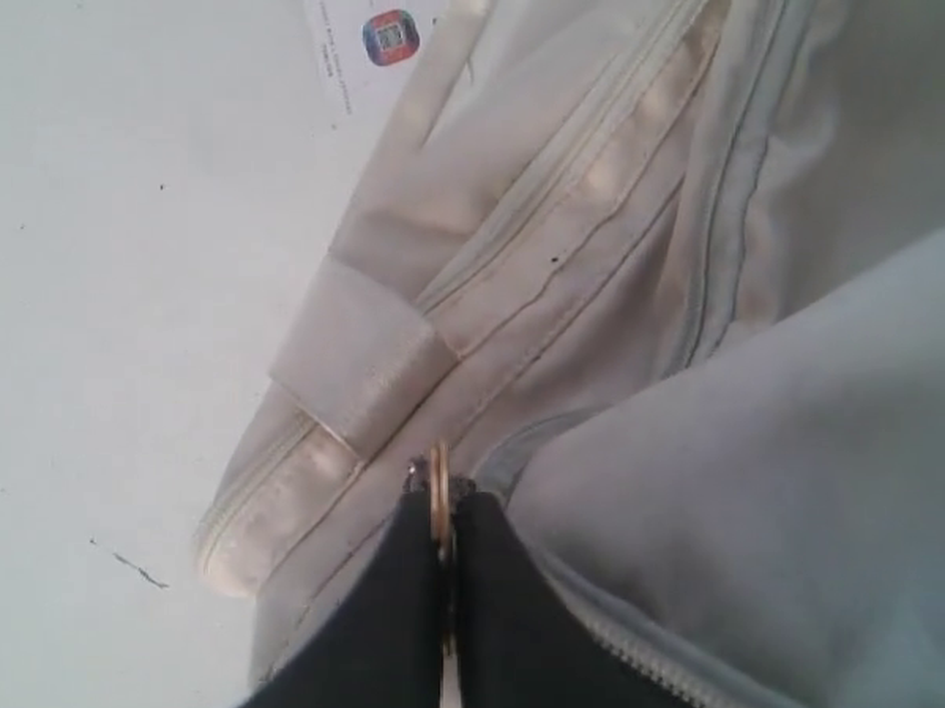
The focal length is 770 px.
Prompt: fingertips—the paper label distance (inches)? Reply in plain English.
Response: 11.6 in away.

